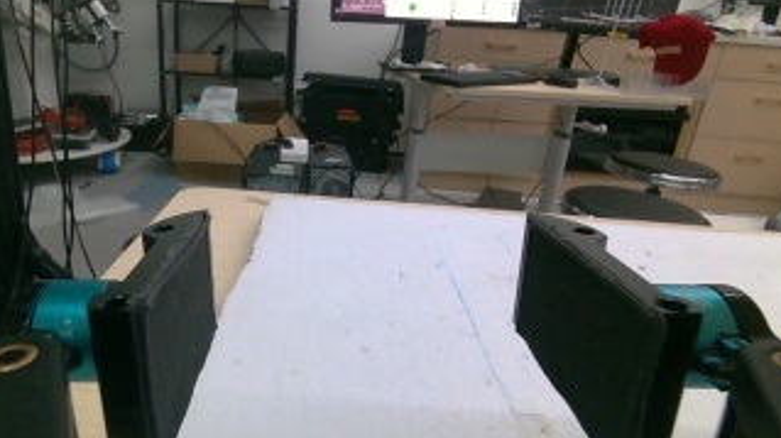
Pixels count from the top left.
[INFO] the hat - width: 0.19 m
